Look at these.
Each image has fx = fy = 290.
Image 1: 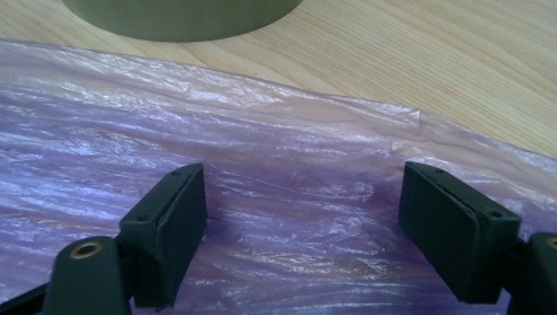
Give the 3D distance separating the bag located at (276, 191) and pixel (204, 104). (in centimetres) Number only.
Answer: 5.3
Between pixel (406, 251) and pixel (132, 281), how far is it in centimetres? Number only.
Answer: 7.9
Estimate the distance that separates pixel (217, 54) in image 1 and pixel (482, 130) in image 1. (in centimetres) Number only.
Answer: 13.5
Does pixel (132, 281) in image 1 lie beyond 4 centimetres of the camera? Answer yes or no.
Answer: yes
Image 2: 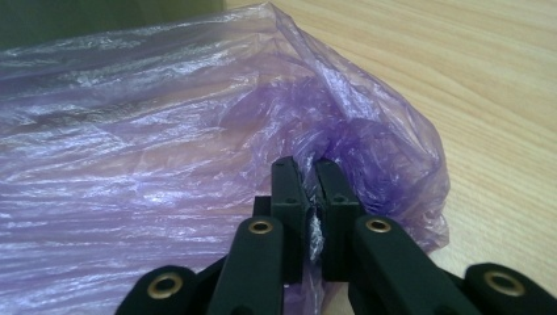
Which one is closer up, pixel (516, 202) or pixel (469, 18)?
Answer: pixel (516, 202)
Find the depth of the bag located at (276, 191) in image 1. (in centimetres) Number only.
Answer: 11.3
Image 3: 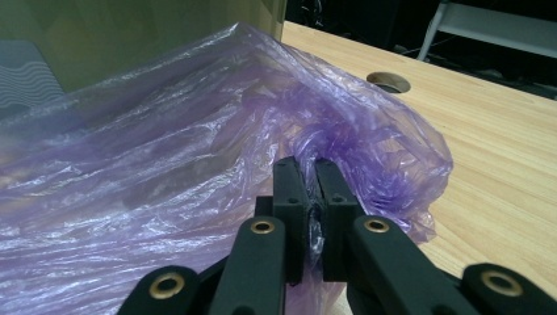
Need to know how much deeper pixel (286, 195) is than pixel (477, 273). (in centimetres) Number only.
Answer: 2.4
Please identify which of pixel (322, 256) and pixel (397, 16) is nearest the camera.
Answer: pixel (322, 256)
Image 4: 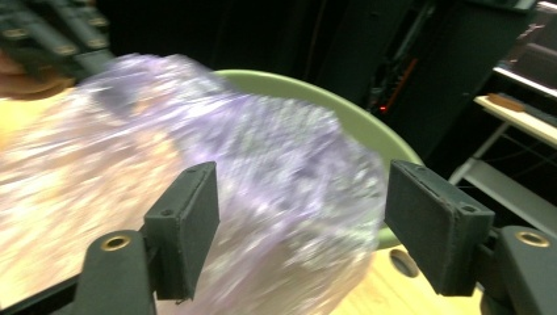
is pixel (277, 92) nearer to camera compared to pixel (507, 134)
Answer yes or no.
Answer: yes
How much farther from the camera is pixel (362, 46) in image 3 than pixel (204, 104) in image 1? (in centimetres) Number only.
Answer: 26.1
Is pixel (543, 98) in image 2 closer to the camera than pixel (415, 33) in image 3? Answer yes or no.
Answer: yes
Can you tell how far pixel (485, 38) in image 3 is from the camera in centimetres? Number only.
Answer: 149.3
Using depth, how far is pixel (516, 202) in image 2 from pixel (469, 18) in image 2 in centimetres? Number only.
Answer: 12.5
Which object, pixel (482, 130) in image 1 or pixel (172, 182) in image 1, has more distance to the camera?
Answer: pixel (482, 130) in image 1
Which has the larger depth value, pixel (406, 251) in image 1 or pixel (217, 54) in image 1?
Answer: pixel (217, 54) in image 1
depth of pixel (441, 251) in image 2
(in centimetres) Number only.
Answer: 9.4
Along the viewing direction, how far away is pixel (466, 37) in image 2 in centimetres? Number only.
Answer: 16.6
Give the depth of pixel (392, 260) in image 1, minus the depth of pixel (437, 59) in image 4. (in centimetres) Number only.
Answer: -159.3
